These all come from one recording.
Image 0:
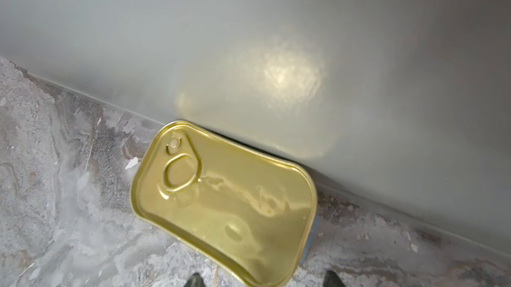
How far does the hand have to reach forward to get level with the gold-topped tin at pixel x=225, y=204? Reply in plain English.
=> The remaining forward travel before the fingers are even with the gold-topped tin at pixel x=225, y=204 is 4.1 centimeters.
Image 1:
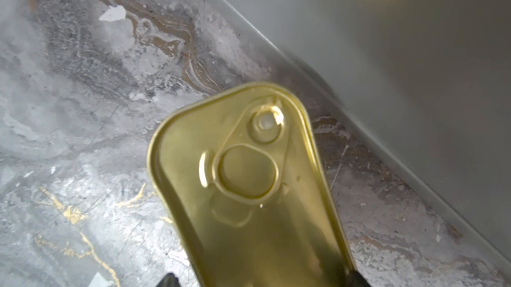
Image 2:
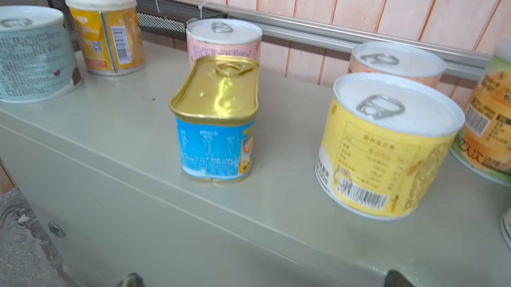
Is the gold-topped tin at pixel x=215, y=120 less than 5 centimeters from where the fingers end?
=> Nope.
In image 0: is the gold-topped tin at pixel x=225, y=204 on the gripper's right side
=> Nope.
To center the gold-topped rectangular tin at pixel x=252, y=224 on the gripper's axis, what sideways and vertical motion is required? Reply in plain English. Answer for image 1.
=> Aligning the claw with the gold-topped rectangular tin at pixel x=252, y=224 in the gripper frame takes 0.2 centimeters left and 2.2 centimeters up.
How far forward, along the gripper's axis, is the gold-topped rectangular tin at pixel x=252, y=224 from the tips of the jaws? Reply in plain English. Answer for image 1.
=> The approach-axis offset between the TCP and the gold-topped rectangular tin at pixel x=252, y=224 is 0.6 centimeters.
